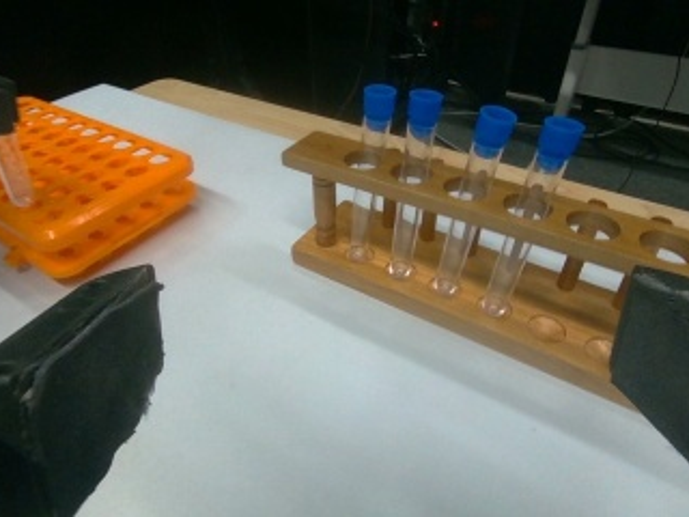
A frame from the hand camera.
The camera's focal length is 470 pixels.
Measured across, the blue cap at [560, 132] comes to 1.4 cm.
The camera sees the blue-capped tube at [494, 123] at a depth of 20.4 cm.
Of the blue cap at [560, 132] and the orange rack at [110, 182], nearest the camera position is the blue cap.
